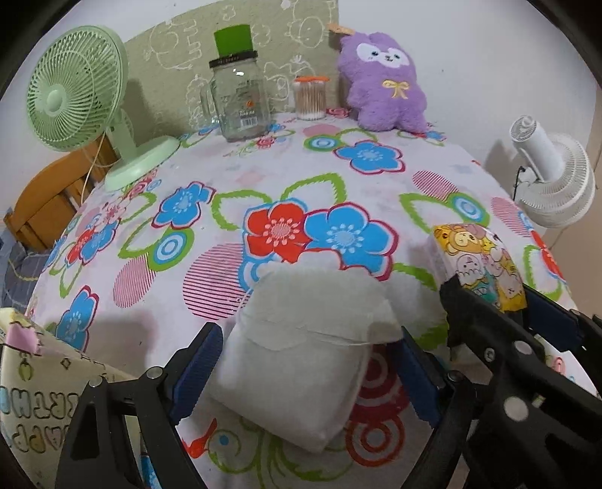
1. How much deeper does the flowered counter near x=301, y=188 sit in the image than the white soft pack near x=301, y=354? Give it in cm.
11.4 cm
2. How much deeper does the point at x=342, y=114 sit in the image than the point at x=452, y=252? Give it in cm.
25.9 cm
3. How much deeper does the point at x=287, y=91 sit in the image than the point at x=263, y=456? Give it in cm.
27.8 cm
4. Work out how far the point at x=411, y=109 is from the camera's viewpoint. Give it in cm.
26.6 cm
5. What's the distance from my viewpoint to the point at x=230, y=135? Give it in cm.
30.0 cm
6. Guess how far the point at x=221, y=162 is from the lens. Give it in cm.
26.9 cm
